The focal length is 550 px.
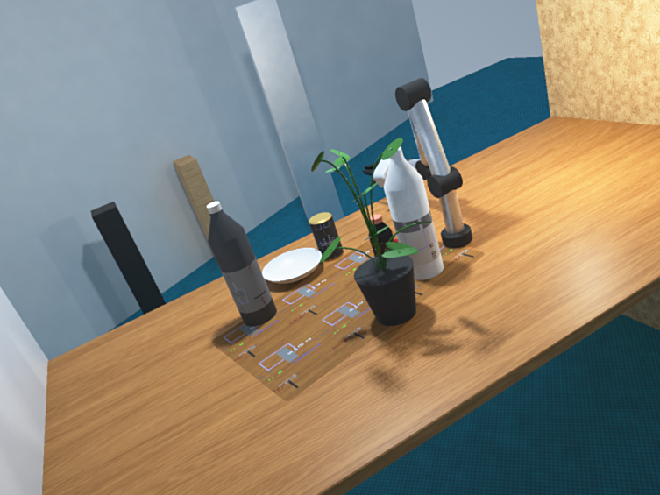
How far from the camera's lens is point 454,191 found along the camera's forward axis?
133.0 centimetres

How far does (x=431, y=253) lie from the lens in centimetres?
126.5

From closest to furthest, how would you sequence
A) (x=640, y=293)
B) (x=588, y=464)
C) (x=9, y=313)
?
1. (x=640, y=293)
2. (x=9, y=313)
3. (x=588, y=464)

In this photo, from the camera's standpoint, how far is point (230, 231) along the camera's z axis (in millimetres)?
1239

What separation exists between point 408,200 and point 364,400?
450 millimetres

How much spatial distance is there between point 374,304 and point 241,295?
1.113ft

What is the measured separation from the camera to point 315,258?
1.53 meters

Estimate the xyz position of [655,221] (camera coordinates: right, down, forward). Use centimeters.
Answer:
(71.9, -5.8, 121.9)

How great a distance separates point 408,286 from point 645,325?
1.41 metres

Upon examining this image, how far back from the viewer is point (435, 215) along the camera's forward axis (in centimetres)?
158.4

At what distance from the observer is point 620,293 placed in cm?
103.9

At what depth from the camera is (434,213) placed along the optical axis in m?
1.60

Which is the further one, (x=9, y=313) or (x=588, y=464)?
(x=588, y=464)

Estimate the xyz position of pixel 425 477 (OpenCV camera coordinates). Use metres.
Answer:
(0.308, 0.740, 1.762)

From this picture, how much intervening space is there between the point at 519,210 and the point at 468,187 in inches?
10.35

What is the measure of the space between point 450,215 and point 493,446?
0.88 metres

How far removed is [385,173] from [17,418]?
1094 millimetres

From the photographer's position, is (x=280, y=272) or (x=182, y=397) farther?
(x=280, y=272)

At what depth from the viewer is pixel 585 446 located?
1690 mm

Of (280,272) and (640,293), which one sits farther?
(280,272)

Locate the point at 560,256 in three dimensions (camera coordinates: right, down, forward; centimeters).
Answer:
(50.6, 1.9, 120.8)

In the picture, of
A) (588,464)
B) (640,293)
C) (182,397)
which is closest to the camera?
(640,293)

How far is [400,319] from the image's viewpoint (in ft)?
3.78
